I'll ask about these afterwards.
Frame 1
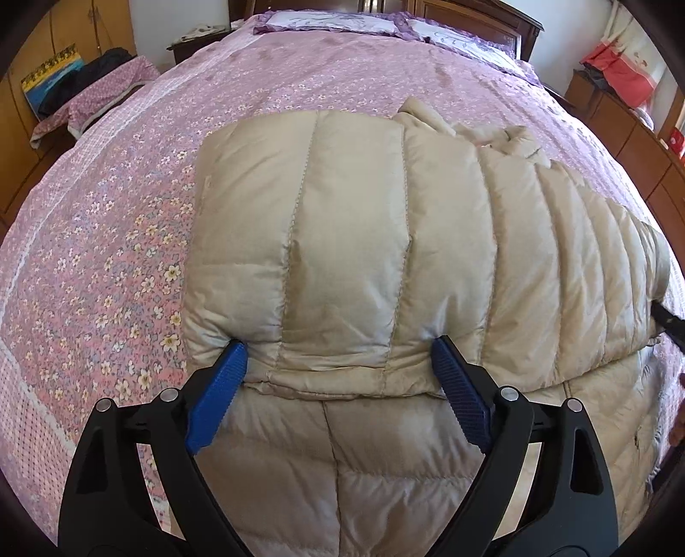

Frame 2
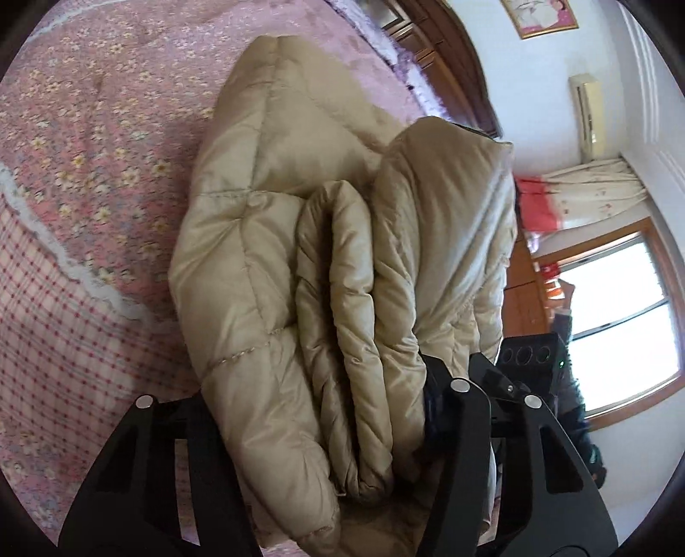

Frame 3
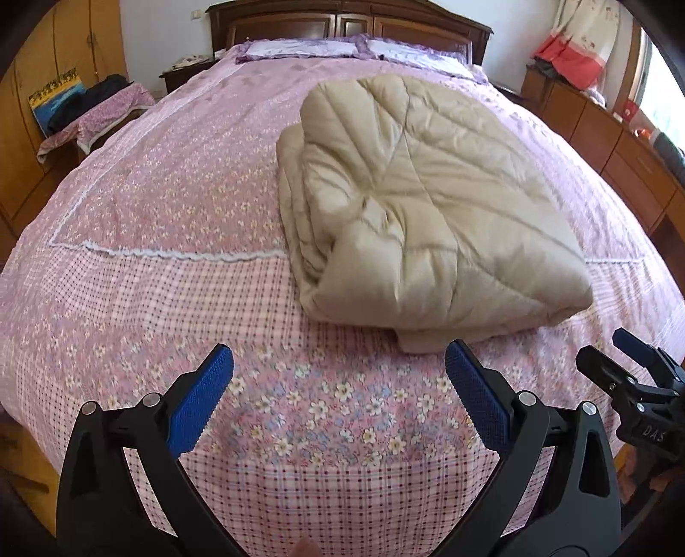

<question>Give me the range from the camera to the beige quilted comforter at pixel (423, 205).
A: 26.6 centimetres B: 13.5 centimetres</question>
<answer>B</answer>
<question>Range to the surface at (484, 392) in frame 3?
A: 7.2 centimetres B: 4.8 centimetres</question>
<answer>A</answer>
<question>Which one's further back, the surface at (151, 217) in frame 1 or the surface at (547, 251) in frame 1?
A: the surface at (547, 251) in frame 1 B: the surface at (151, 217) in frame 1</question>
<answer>B</answer>
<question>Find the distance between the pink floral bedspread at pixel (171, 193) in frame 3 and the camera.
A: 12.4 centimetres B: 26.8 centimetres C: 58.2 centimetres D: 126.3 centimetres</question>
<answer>B</answer>
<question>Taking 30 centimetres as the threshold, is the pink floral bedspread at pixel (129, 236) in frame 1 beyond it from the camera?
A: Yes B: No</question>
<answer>B</answer>
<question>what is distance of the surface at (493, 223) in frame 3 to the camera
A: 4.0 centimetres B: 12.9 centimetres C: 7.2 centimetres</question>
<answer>B</answer>
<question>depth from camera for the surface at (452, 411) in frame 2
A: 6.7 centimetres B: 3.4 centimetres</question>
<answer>A</answer>
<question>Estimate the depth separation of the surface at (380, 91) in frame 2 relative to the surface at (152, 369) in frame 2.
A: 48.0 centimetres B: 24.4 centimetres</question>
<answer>A</answer>
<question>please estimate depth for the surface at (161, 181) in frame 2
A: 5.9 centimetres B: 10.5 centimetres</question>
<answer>B</answer>
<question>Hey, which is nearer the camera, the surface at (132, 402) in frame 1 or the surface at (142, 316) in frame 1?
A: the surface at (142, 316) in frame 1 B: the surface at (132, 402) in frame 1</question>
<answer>B</answer>
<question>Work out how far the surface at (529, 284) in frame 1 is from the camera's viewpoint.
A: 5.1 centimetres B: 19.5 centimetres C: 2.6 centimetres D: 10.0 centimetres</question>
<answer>D</answer>
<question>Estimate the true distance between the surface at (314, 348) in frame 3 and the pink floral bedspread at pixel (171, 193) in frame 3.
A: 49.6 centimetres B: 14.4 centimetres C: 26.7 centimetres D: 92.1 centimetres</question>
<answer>C</answer>
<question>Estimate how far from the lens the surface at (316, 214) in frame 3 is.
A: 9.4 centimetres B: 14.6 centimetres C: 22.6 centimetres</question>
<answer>B</answer>
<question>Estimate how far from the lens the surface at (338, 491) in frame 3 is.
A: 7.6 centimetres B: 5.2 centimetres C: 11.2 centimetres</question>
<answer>C</answer>
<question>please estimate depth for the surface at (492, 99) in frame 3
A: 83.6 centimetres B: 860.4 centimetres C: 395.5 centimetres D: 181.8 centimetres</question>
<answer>A</answer>
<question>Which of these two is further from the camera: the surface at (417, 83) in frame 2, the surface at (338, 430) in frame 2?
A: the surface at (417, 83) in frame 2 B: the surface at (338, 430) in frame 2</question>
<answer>A</answer>
